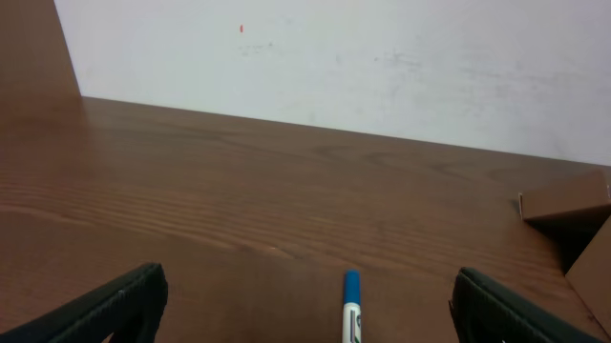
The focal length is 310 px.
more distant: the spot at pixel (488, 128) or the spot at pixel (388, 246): the spot at pixel (488, 128)
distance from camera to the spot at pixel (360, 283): 0.30 m
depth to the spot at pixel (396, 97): 0.57 m
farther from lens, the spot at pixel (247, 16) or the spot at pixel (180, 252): the spot at pixel (247, 16)
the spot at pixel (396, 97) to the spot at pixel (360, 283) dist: 0.38 m
